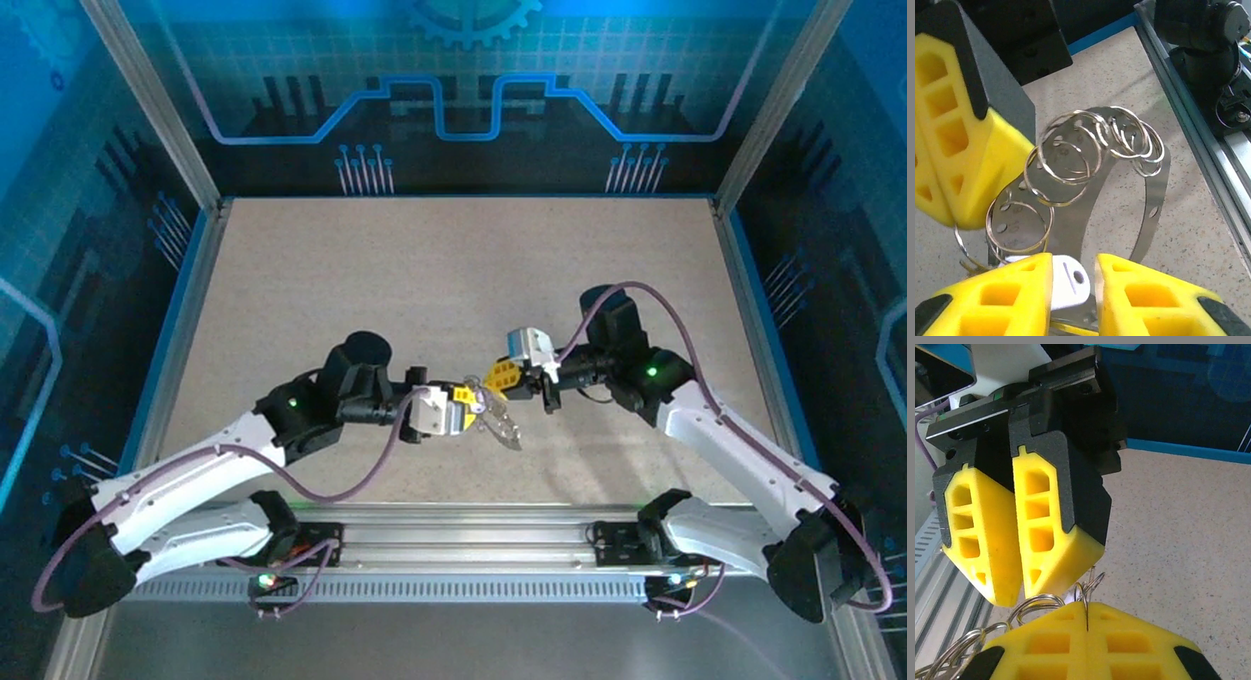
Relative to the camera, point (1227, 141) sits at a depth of 34.0 centimeters.
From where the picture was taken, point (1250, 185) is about 30.2 centimeters away.
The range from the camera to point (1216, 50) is 32.1 centimeters.
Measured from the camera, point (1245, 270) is 26.0 centimeters away.
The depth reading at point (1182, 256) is 28.9 centimeters.
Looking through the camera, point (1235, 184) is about 30.9 centimeters away.
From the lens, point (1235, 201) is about 30.1 centimeters away.
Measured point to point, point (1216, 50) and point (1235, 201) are 17.3 centimeters apart.
